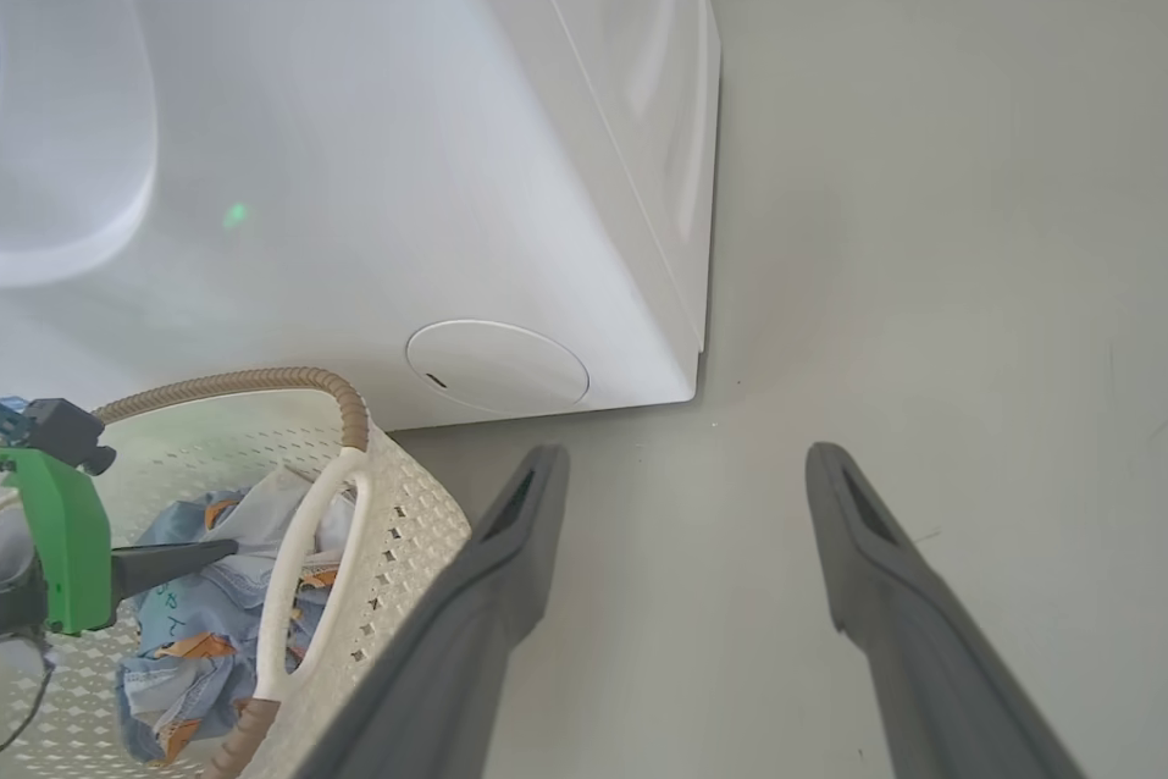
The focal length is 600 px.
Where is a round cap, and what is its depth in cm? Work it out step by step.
Location: (497, 365)
Edges: (409, 338), (585, 397)
Apparent span = sqrt((585 - 409)^2 + (397 - 338)^2) = 186 px
Physical span: about 11.0 cm
Depth = focal length * physical span / apparent span = 600 * 11.0 / 186 = 35.5 cm
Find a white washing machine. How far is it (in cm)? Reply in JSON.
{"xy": [376, 170], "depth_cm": 23.2}
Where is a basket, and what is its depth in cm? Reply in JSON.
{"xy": [411, 521], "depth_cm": 31.7}
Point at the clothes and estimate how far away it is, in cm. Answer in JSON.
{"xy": [191, 633], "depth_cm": 35.5}
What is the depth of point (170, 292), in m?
0.310
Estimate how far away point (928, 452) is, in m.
0.333
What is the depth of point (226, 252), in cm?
28.0
